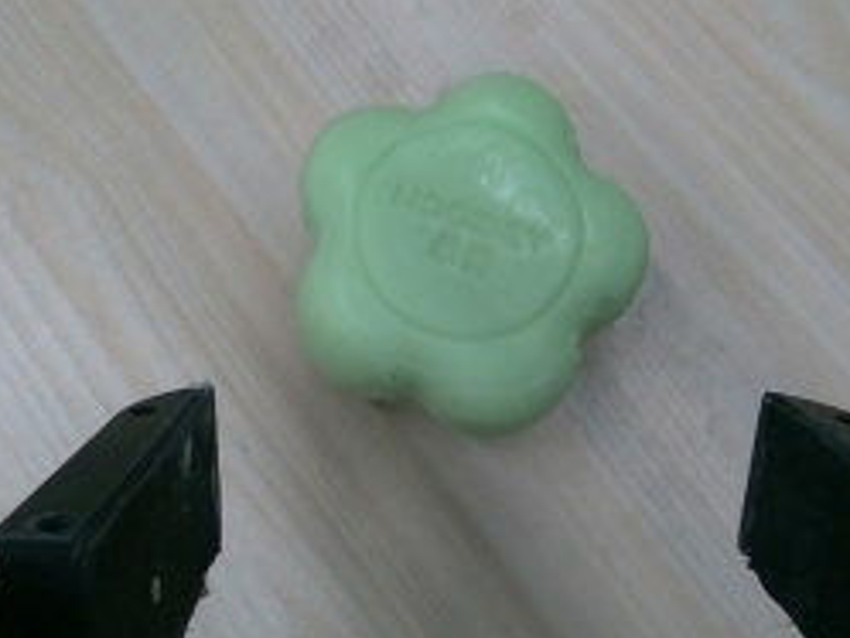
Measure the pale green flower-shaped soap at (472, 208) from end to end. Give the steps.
Physical size: about 6.4 cm
Endpoints: (472, 80), (472, 428)
Size in the image = 428 - 80 = 348 px
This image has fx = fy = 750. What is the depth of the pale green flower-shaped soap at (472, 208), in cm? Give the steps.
Depth = focal length * physical size / size in the image = 750 * 6.4 / 348 = 13.8 cm
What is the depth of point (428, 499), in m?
0.155
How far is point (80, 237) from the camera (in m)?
0.160
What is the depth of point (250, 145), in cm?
16.4
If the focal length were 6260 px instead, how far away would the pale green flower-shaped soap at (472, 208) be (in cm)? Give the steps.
Depth = focal length * physical size / size in the image = 6260 * 6.4 / 348 = 115.1 cm
